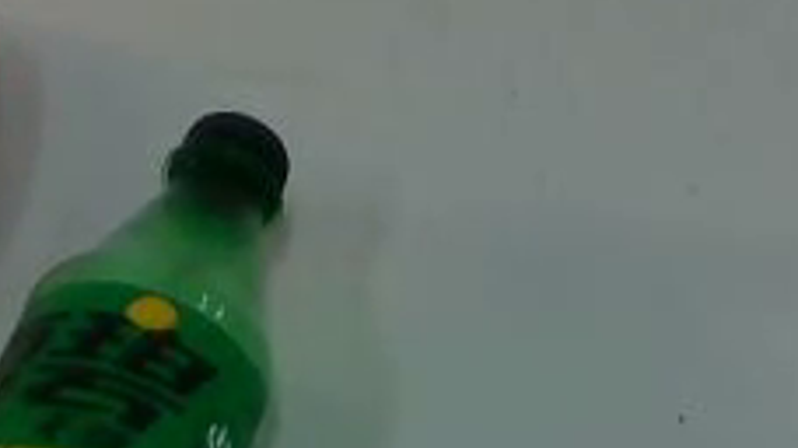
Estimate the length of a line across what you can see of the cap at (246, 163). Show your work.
Actual span ≈ 2.7 cm
Edge pixels: (186, 137), (285, 181)
Span in the image = √((285 - 186)² + (181 - 137)²) = 108 px
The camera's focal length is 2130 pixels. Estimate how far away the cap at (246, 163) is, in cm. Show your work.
Distance = focal length × actual span / span in the image = 2130 × 2.7 / 108 = 53.2 cm
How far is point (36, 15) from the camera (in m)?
0.651
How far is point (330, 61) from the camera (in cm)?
63.1
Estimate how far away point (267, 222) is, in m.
0.555
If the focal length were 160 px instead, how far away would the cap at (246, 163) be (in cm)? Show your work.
Distance = focal length × actual span / span in the image = 160 × 2.7 / 108 = 4.0 cm
